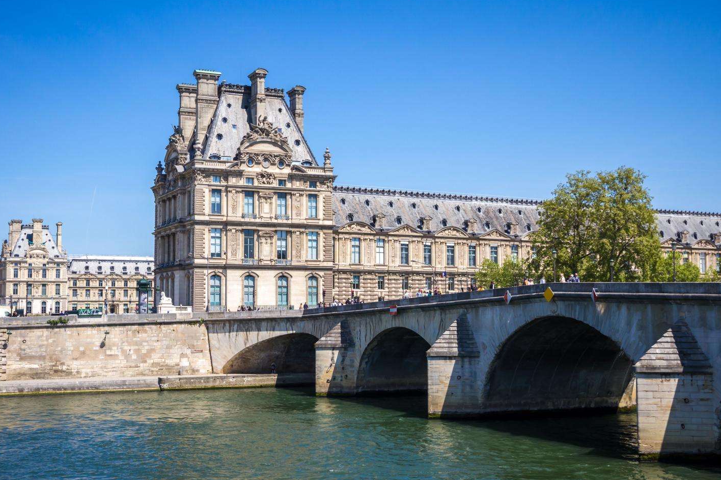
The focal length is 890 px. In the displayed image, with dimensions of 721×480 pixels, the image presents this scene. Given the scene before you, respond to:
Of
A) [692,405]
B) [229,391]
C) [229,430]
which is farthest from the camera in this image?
[229,391]

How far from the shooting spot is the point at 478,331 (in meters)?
50.5

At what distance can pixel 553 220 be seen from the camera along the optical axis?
2993 inches

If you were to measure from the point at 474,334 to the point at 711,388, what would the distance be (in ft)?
57.7

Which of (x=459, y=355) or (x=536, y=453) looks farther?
(x=459, y=355)

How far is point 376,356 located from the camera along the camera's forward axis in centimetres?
6430

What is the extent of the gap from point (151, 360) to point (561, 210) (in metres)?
36.4

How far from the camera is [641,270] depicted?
248 ft

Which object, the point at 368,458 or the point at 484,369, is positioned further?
the point at 484,369

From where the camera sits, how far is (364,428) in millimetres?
48225

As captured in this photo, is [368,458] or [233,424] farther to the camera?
[233,424]

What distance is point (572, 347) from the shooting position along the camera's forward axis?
50.2m

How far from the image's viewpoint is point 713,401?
34.8 meters

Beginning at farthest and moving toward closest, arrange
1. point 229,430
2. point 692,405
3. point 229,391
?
point 229,391
point 229,430
point 692,405

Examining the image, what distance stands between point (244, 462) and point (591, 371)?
76.5 feet

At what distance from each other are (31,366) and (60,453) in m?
30.4

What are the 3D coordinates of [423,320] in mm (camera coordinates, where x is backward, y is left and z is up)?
(-55972, -3992, -5056)

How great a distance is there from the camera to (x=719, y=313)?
35110 mm

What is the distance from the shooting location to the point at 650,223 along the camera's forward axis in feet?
245

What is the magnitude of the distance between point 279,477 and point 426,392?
1131 inches

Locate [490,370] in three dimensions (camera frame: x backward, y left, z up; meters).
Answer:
(-49.43, -7.23, -7.29)

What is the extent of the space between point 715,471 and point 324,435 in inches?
776

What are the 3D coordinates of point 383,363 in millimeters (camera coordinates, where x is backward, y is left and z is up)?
(-65046, -1659, -9055)
